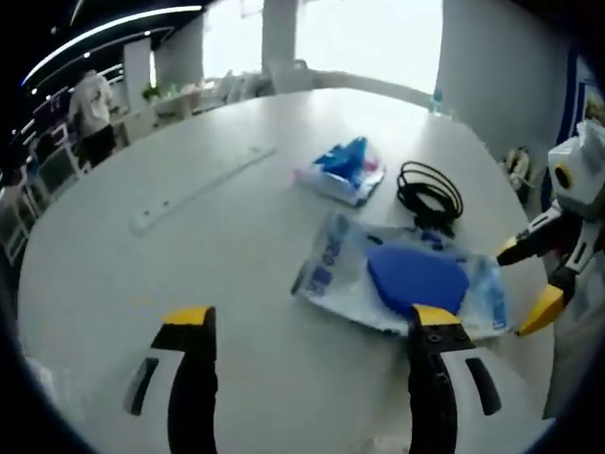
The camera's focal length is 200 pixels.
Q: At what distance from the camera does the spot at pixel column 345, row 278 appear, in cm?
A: 16.6 centimeters
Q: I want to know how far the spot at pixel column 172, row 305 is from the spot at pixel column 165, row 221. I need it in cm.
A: 12.3 centimeters
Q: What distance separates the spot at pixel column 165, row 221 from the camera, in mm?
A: 220 millimeters
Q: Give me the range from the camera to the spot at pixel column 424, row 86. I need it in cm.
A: 138.9 centimeters
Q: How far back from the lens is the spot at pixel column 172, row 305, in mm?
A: 143 millimeters
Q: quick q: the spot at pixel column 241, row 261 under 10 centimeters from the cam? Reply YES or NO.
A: NO
